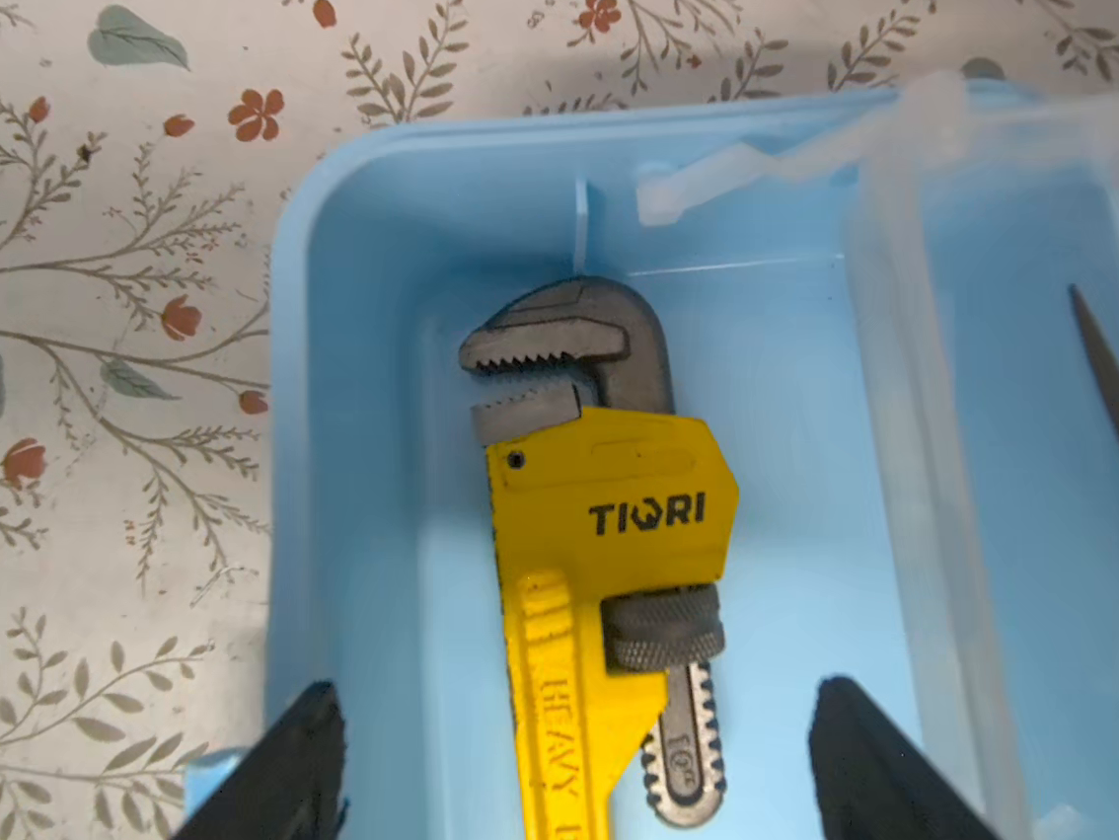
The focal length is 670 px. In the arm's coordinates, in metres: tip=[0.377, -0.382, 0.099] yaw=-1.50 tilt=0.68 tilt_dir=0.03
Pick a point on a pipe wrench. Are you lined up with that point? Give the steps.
Pipe wrench: pixel (611, 484)
Spot straight below the gripper: (561, 634)
Gap right in the image ≈ 0.012 m
Gap up in the image ≈ 0.032 m
Image right, in the arm's axes = (cos(yaw), sin(yaw)) = (cos(-1.50), sin(-1.50)) = (0.071, -0.997)
Image up, in the arm's axes = (-sin(yaw), cos(yaw)) = (0.997, 0.071)
Move = gap right · image right + gap up · image up = 0.012 · (0.071, -0.997) + 0.032 · (0.997, 0.071) = (0.033, -0.010) m
Target = tip + move = (0.377, -0.382) + (0.033, -0.010) = (0.410, -0.392) m
Distance to move = √(0.033² + (-0.010)²) = 0.034 m
Lined up (within 0.02 m)? 0.034 ≥ 0.02, so no
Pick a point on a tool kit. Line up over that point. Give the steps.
Tool kit: pixel (901, 673)
Spot straight below the gripper: (561, 634)
Gap right in the image ≈ 0.088 m
Gap up in the image ≈ -0.013 m
Image right, in the arm's axes = (cos(yaw), sin(yaw)) = (cos(-1.50), sin(-1.50)) = (0.071, -0.997)
Image up, in the arm's axes = (-sin(yaw), cos(yaw)) = (0.997, 0.071)
Move = gap right · image right + gap up · image up = 0.088 · (0.071, -0.997) + (-0.013) · (0.997, 0.071) = (-0.007, -0.089) m
Target = tip + move = (0.377, -0.382) + (-0.007, -0.089) = (0.370, -0.471) m
Distance to move = √((-0.007)² + (-0.089)²) = 0.089 m
Lined up before moving (within 0.02 m)? 0.089 ≥ 0.02, so no
